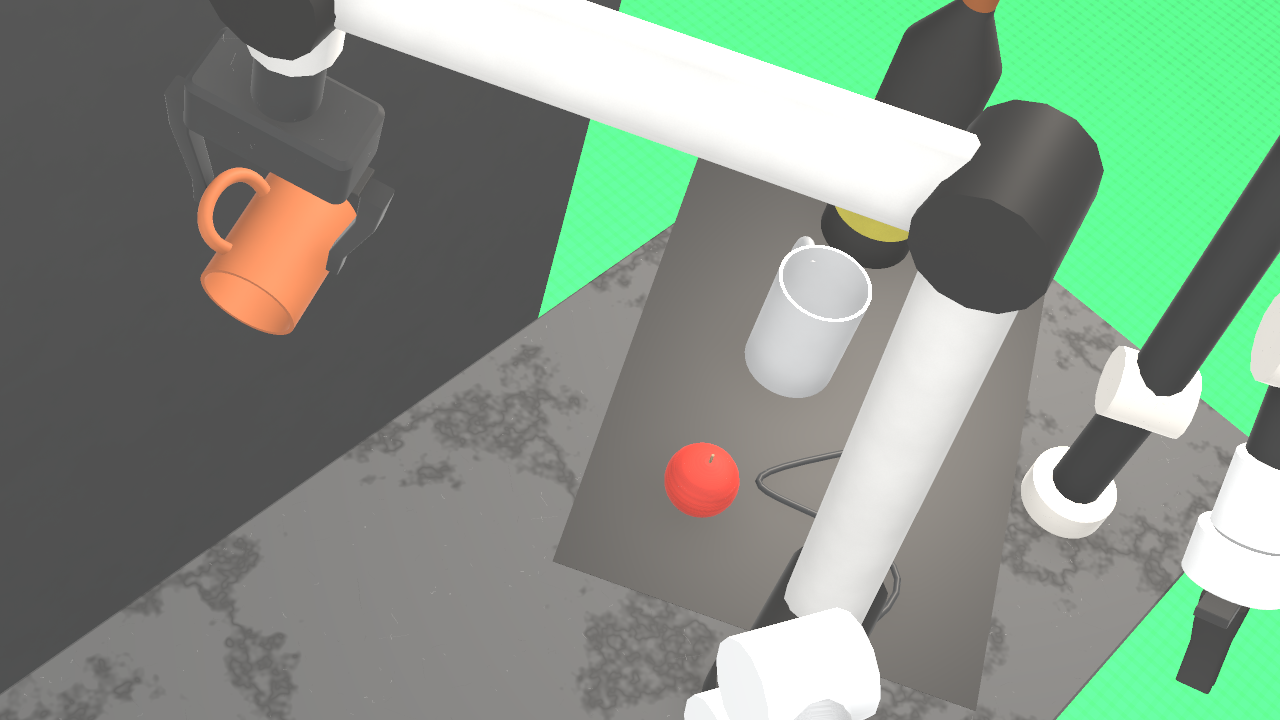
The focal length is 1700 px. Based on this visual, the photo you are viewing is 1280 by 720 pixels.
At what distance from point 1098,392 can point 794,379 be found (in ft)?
0.829

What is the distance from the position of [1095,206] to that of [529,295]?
126.1 cm

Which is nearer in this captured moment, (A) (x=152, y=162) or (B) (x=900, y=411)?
(B) (x=900, y=411)

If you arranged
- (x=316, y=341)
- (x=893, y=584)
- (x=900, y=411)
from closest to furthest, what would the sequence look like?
1. (x=900, y=411)
2. (x=893, y=584)
3. (x=316, y=341)

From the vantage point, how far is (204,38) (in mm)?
1352

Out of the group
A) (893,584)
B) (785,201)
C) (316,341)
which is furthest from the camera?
(316,341)

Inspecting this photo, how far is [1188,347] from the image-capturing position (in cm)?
126.3

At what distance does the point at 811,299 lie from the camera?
1481mm

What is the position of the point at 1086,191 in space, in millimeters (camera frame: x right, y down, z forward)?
(219, -83, 833)

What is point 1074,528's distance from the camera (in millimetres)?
1426

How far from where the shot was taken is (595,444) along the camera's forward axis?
1.400 meters

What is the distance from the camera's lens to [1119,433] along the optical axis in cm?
134.3

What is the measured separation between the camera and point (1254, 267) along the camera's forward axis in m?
1.204

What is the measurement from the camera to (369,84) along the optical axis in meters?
1.586

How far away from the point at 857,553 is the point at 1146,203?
7.224ft

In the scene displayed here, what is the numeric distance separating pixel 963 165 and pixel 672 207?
6.624 ft

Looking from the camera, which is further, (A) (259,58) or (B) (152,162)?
(B) (152,162)

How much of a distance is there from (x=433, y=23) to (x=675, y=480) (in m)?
0.570

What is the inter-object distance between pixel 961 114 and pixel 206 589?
0.713m

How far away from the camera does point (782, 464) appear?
1420 mm

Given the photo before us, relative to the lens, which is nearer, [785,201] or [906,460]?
[906,460]

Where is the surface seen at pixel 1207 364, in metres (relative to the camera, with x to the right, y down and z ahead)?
(0.959, 0.008, 2.874)

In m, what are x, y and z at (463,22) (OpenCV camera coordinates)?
(-0.089, -0.170, 0.857)
